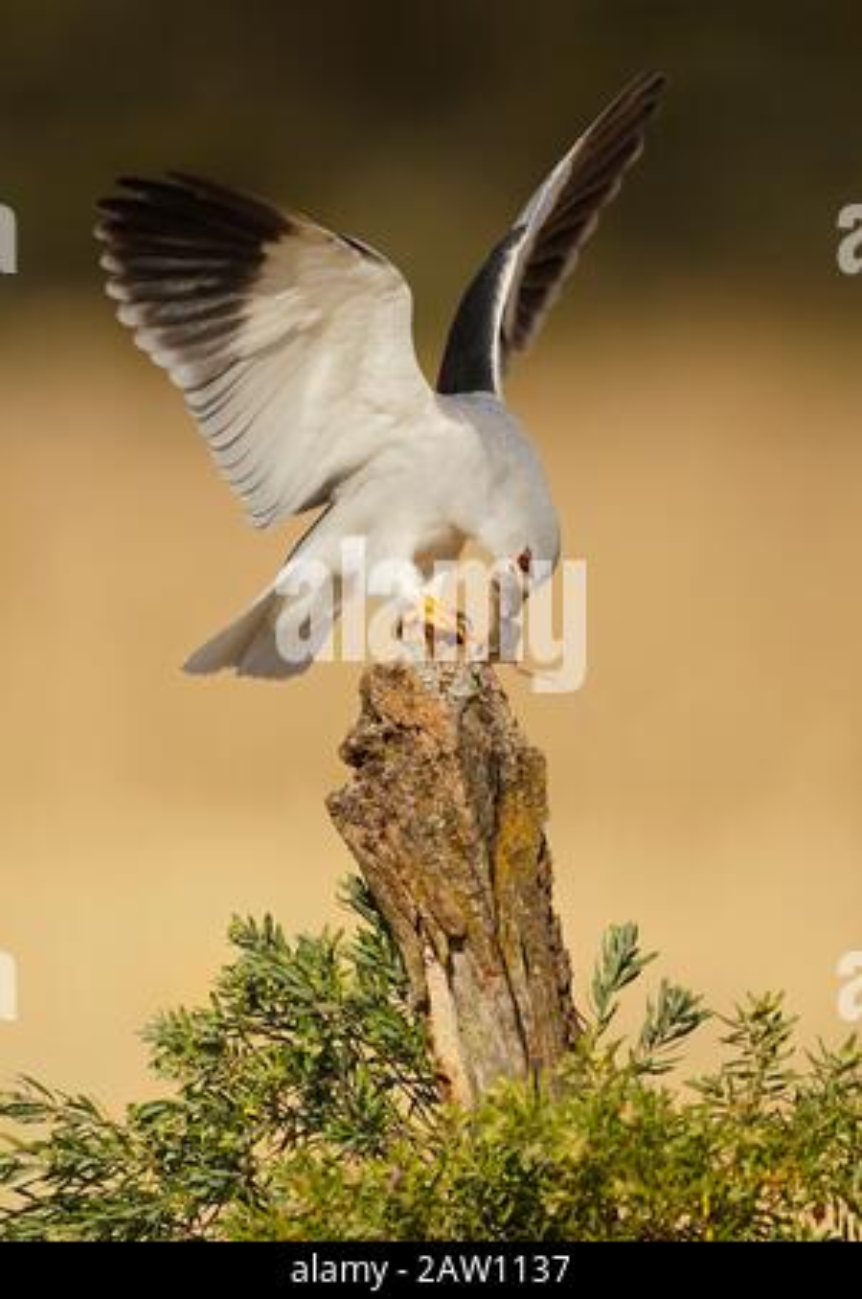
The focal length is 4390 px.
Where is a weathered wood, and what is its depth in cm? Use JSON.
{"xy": [461, 866], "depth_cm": 212.4}
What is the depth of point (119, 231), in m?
2.662
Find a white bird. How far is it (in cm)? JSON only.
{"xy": [357, 375], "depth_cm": 273.7}
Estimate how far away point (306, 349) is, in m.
2.725
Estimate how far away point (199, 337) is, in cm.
269.0
